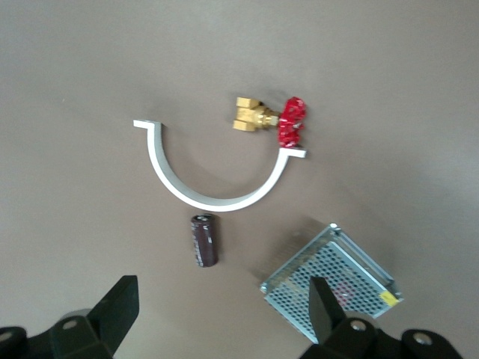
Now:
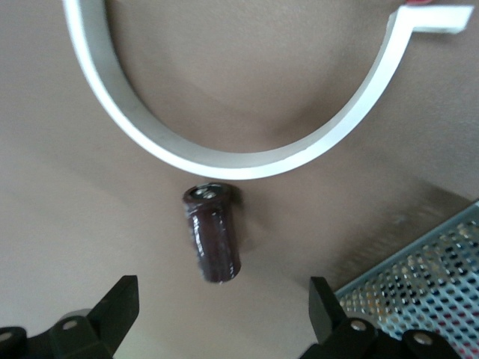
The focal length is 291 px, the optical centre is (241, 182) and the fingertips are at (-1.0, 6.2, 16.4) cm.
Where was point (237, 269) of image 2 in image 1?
[216, 261]
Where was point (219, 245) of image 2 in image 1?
[207, 245]
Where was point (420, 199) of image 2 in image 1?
[305, 224]
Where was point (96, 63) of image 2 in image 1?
[156, 154]
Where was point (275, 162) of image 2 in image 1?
[236, 203]
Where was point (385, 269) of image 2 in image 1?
[293, 262]
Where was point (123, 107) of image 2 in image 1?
[166, 174]
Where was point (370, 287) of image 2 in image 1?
[286, 272]
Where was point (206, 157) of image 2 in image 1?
[204, 200]
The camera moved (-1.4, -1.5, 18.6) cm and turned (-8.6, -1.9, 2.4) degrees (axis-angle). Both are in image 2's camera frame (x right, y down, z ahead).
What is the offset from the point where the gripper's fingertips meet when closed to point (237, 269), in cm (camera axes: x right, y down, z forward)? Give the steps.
Same point in image 1: (216, 261)
Lens distortion: small
With the camera's turn undone = (216, 261) rotated by (8.6, 1.9, -2.4) degrees = (229, 216)
Shift in y = 216 - 269 = -53 px
Pixels from centre = 216 - 182 = 34 px
Depth = (focal length * move down - pixels from centre * move ahead) / shift = (291 * (-1.5) - 34 * 18.6) / (-53) = (-436.5 - 632.4) / (-53) = -1068.9 / (-53) = 20.2 cm
Right of the camera = (x - centre x) * depth / focal length = (237 - 241) * 20.2 / 291 = -0.3 cm
Down from the camera = (y - centre y) * depth / focal length = (269 - 182) * 20.2 / 291 = 6.0 cm
From the fingertips = (right, down, depth) - fingertips = (-0.3, 6.0, 20.2) - (-1.0, 6.2, 16.4) = (0.7, -0.2, 3.8) cm
Would the fingertips close on that exact spot? no
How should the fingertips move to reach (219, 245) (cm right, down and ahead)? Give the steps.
Same point in image 1: (207, 245)
Lens distortion: small
With the camera's turn undone = (207, 245) rotated by (8.6, 1.9, -2.4) degrees = (219, 201)
Shift in y = 201 - 245 = -44 px
Pixels from centre = 201 - 182 = 19 px
Depth = (focal length * move down - pixels from centre * move ahead) / shift = (291 * (-1.5) - 19 * 18.6) / (-44) = (-436.5 - 353.4) / (-44) = -789.9 / (-44) = 18.0 cm
Right of the camera = (x - centre x) * depth / focal length = (219 - 241) * 18.0 / 291 = -1.4 cm
Down from the camera = (y - centre y) * depth / focal length = (245 - 182) * 18.0 / 291 = 3.9 cm
From the fingertips = (right, down, depth) - fingertips = (-1.4, 3.9, 18.0) - (-1.0, 6.2, 16.4) = (-0.4, -2.3, 1.6) cm
Would the fingertips close on that exact spot? no
